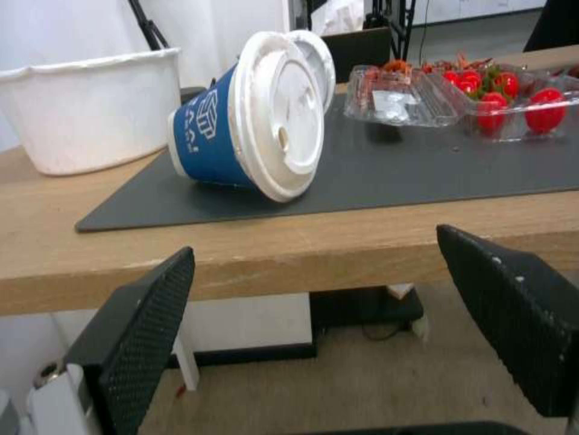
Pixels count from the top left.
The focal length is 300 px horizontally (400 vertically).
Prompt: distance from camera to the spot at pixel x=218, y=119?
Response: 20.3 centimeters

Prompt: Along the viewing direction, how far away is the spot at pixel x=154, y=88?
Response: 36.7 centimeters

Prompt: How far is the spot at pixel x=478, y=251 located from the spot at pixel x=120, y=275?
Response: 19.5 centimeters

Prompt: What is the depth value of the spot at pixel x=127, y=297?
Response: 8.6 centimeters

